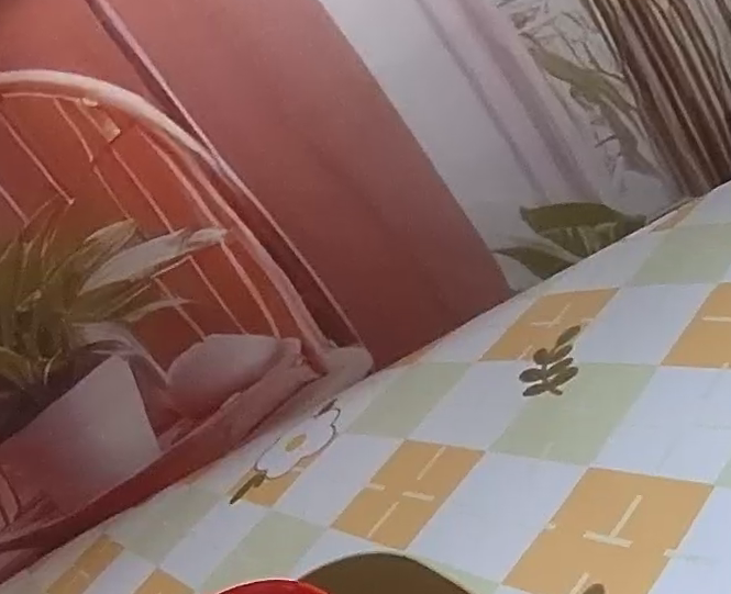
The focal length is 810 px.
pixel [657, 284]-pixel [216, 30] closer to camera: pixel [657, 284]
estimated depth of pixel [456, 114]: 54.3 centimetres
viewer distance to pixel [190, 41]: 50.5 centimetres
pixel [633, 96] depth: 53.7 centimetres
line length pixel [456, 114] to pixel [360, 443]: 24.6 centimetres
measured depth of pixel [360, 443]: 40.9 centimetres
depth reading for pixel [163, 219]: 55.1 centimetres
